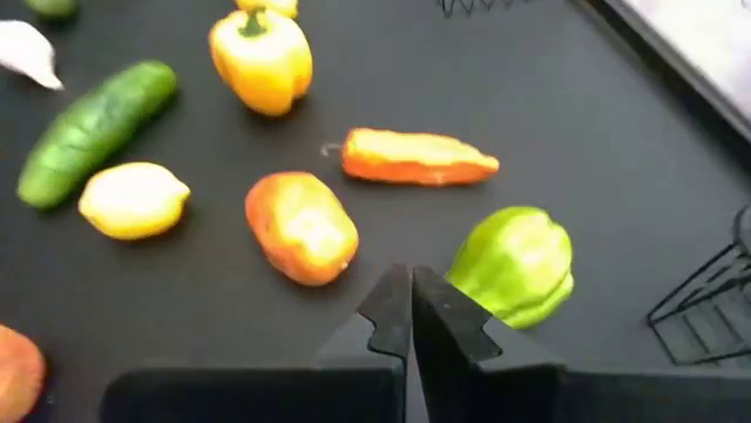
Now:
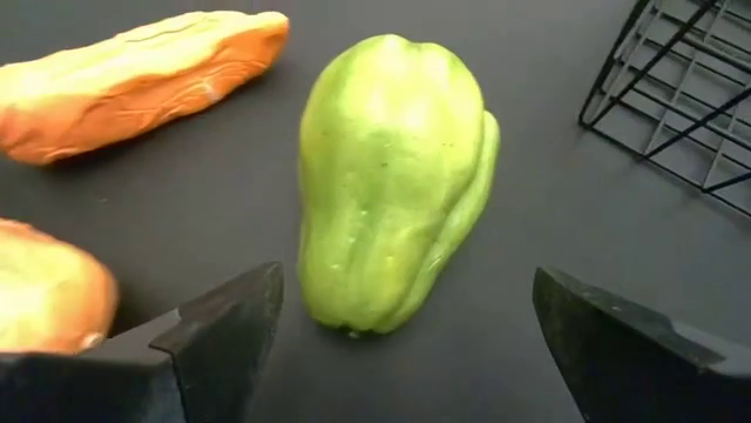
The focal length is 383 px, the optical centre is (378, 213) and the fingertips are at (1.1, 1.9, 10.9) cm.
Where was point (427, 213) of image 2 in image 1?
[506, 303]
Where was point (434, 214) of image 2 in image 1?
[509, 306]
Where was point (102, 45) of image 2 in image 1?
[405, 137]
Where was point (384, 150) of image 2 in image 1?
[503, 266]
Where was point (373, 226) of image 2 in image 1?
[479, 293]
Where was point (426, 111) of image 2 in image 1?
[537, 257]
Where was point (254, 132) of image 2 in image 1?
[448, 211]
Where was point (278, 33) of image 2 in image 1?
[490, 172]
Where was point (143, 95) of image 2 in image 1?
[409, 168]
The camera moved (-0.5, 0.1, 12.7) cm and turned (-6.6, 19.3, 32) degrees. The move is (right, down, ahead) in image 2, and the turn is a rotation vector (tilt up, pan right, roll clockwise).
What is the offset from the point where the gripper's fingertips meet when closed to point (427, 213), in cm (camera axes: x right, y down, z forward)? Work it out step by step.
Same point in image 1: (506, 303)
Lens distortion: small
With the camera's turn undone = (506, 303) rotated by (6.6, -19.3, -32) degrees = (392, 214)
Shift in x = 392 − 427 = -35 px
Pixels from centre = 392 − 378 = 14 px
Depth = (focal length × move right − pixels from centre × move ahead) ÷ shift = (383 × (-0.5) − 14 × 12.7) ÷ (-35) = (-191.5 − 177.8) ÷ (-35) = -369.3 ÷ (-35) = 10.6 cm
Right of the camera = (x − centre x) × depth ÷ focal length = (427 − 378) × 10.6 ÷ 383 = 1.4 cm
Down from the camera = (y − centre y) × depth ÷ focal length = (213 − 213) × 10.6 ÷ 383 = 0.0 cm
Offset = (right, down, depth) − fingertips = (1.4, 0.0, 10.6) − (1.1, 1.9, 10.9) = (0.3, -1.9, -0.3) cm
Between the fingers? no
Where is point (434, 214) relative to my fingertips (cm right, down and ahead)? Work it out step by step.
Same point in image 1: (509, 306)
Lens distortion: small
With the camera's turn undone = (509, 306) rotated by (6.6, -19.3, -32) degrees = (396, 215)
Shift in x = 396 − 434 = -38 px
Pixels from centre = 396 − 378 = 18 px
Depth = (focal length × move right − pixels from centre × move ahead) ÷ shift = (383 × (-0.5) − 18 × 12.7) ÷ (-38) = (-191.5 − 228.6) ÷ (-38) = -420.1 ÷ (-38) = 11.1 cm
Right of the camera = (x − centre x) × depth ÷ focal length = (434 − 378) × 11.1 ÷ 383 = 1.6 cm
Down from the camera = (y − centre y) × depth ÷ focal length = (214 − 213) × 11.1 ÷ 383 = 0.0 cm
Offset = (right, down, depth) − fingertips = (1.6, 0.0, 11.1) − (1.1, 1.9, 10.9) = (0.5, -1.9, 0.2) cm
Between the fingers? maybe
